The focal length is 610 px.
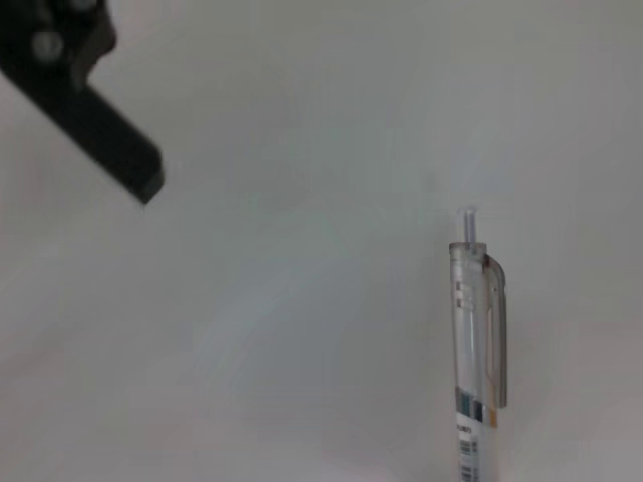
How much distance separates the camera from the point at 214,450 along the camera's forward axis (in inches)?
7.97

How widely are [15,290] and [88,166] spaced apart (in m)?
0.049

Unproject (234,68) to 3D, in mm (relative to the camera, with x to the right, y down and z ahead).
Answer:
(-33, -62, 218)

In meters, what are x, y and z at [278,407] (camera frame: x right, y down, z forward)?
(-0.016, 0.055, 0.202)

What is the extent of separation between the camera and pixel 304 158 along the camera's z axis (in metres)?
0.214

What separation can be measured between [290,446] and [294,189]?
87mm

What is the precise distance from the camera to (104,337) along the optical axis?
0.681 ft

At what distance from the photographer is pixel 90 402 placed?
20.6 centimetres

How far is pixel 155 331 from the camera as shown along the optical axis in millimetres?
208

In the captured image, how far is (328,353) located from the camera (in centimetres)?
20.5

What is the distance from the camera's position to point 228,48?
21.9 centimetres

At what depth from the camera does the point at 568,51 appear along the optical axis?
21.4 centimetres

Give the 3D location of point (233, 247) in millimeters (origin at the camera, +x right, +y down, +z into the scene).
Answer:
(-33, 2, 210)

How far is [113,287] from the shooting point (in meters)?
0.209

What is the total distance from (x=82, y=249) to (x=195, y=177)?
0.149 ft

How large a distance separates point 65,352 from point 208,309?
0.163 ft

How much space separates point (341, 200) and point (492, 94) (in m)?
0.065

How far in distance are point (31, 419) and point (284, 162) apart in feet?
0.399
